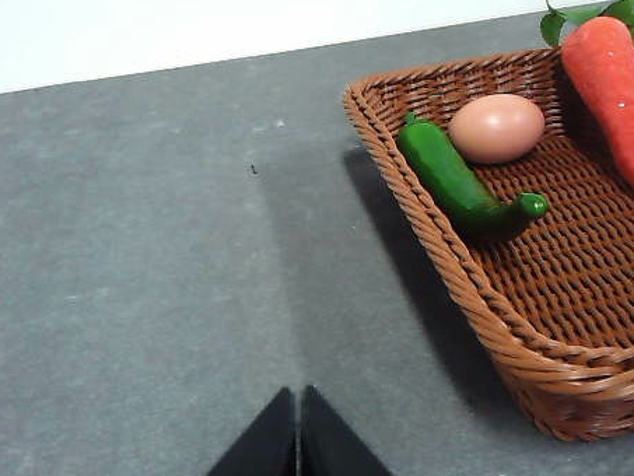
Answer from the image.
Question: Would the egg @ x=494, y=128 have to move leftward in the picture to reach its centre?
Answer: Yes

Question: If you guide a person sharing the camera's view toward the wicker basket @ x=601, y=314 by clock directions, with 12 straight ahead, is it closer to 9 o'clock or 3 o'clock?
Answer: 3 o'clock

